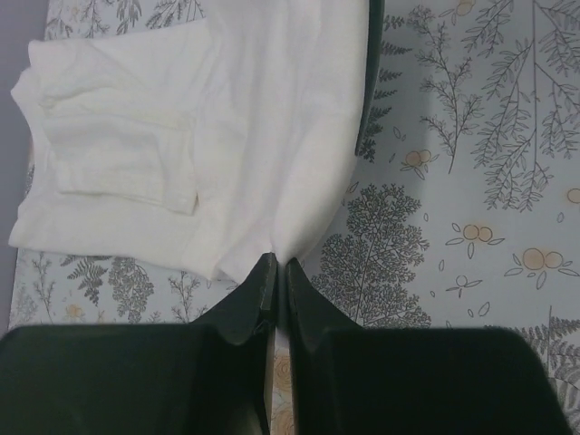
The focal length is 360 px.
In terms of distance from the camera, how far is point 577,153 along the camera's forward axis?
205mm

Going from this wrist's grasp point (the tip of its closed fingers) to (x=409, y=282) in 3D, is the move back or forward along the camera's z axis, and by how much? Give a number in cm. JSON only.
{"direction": "forward", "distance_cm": 8.8}

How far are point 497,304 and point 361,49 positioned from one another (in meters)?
0.172

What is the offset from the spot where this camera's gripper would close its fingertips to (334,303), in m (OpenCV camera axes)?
(0.038, 0.040, 0.103)

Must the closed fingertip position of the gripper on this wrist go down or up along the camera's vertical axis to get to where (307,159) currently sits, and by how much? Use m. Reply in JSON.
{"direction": "up", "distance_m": 0.044}

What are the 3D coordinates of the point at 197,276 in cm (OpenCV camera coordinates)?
(-7.4, 4.8, 30.7)

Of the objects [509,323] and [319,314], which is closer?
[319,314]

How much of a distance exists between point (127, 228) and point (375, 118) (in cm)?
25.0

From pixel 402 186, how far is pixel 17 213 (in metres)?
0.451

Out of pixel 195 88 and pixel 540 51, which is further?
pixel 195 88

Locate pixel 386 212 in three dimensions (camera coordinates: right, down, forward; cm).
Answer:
(7.2, -0.6, 24.7)

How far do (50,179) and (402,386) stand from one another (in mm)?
462

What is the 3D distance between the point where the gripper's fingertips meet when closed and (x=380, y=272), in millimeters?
119

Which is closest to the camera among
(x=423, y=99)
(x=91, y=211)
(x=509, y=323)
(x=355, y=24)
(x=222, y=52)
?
(x=355, y=24)

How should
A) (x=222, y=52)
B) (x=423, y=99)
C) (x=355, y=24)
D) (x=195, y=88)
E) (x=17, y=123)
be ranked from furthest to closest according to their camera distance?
(x=17, y=123) → (x=195, y=88) → (x=222, y=52) → (x=423, y=99) → (x=355, y=24)

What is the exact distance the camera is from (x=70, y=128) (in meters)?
0.349

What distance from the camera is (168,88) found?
0.333 meters

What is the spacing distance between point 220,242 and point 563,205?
233 mm

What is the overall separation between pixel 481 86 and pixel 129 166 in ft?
0.955

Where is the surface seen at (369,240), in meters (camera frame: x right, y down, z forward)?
(0.061, 0.014, 0.250)

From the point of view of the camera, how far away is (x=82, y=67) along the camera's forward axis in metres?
0.366

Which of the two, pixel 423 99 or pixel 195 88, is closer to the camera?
pixel 423 99

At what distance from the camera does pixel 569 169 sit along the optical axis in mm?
206

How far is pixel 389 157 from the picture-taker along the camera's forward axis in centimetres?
24.9

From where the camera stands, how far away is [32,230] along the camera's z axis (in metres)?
0.406

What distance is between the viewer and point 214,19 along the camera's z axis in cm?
29.9

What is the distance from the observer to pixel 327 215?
0.490 ft
